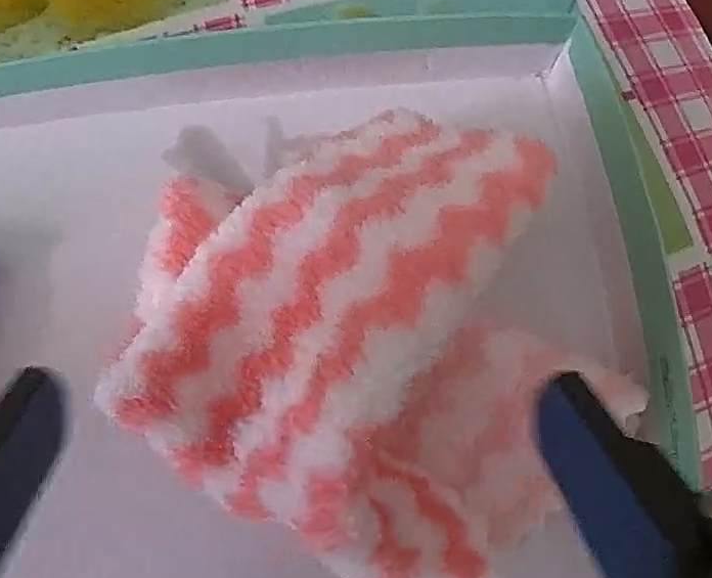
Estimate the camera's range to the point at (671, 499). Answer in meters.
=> That's 0.075 meters.
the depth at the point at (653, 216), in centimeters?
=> 15.1 centimeters, roughly.
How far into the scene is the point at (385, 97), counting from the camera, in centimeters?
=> 18.7 centimeters.
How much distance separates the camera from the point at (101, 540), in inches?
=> I'd say 6.0 inches.
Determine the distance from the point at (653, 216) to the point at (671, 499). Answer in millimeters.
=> Around 96 millimeters, point to point.
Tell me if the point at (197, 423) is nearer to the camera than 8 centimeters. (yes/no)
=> no
